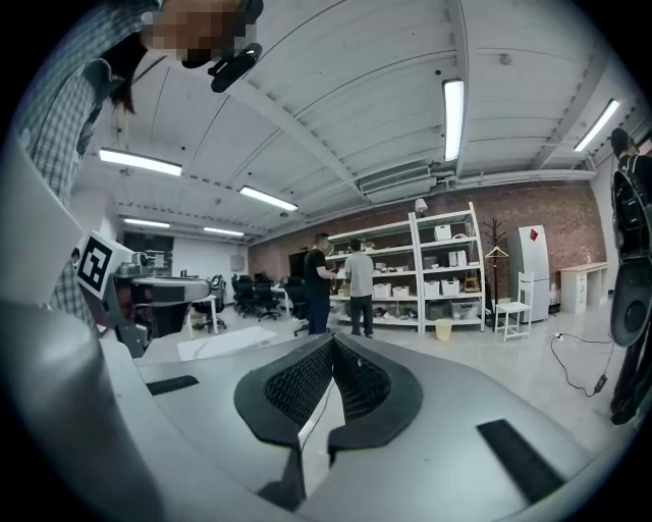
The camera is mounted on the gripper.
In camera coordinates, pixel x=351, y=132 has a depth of 1.66 metres.
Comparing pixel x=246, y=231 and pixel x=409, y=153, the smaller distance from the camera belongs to pixel x=409, y=153.
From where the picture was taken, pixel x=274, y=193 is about 3.02 metres away.
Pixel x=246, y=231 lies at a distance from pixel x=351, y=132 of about 4.51 metres.
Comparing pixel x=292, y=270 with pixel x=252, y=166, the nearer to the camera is pixel x=252, y=166.
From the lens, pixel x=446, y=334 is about 1.78 metres away.
